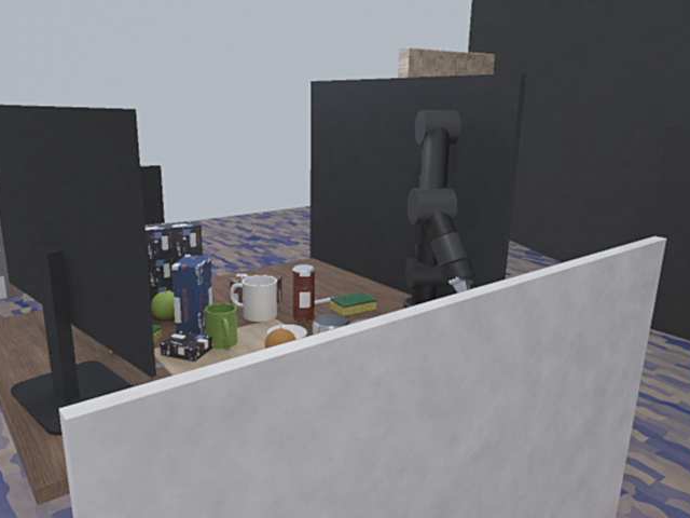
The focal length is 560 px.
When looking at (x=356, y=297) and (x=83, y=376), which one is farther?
(x=356, y=297)

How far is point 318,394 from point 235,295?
90.8cm

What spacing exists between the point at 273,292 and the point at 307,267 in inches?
4.21

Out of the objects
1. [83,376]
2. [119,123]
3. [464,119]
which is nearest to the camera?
[119,123]

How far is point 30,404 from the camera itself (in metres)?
0.953

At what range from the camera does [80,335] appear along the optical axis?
4.140 ft

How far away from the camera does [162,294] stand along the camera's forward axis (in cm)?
134.7

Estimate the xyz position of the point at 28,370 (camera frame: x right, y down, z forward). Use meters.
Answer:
(-0.630, 0.222, 1.090)

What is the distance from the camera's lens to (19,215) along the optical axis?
3.354 feet

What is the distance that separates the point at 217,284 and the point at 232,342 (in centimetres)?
44.6

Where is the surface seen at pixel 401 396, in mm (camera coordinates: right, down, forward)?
(68, 167, 690)

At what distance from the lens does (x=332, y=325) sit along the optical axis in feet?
4.167

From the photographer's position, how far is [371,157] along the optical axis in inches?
63.91

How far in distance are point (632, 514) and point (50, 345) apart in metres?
1.774

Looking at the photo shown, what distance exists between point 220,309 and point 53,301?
40.3 cm

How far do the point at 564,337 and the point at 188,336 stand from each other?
745 mm

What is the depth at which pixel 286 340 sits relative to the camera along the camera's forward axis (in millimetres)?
1144

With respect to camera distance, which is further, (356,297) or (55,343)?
(356,297)

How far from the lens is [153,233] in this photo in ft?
4.494

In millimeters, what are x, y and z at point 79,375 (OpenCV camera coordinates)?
(-512, 223, 1059)

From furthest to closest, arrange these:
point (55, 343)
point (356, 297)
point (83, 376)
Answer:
point (356, 297)
point (83, 376)
point (55, 343)

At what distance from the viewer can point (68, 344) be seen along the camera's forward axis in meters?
0.944
